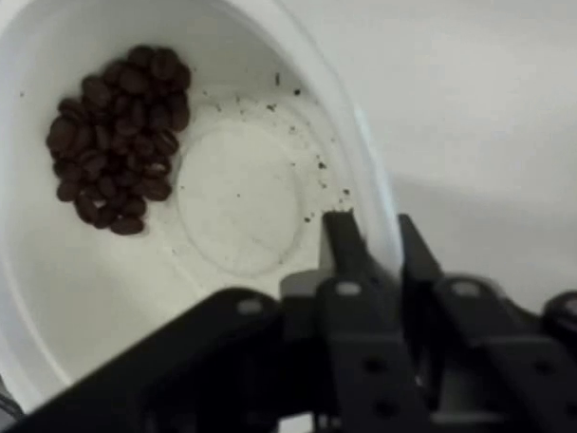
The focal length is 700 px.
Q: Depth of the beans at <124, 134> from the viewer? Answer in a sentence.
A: The estimated depth of the beans at <124, 134> from the camera is 0.21 m.
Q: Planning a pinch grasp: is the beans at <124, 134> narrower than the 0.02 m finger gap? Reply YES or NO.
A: NO.
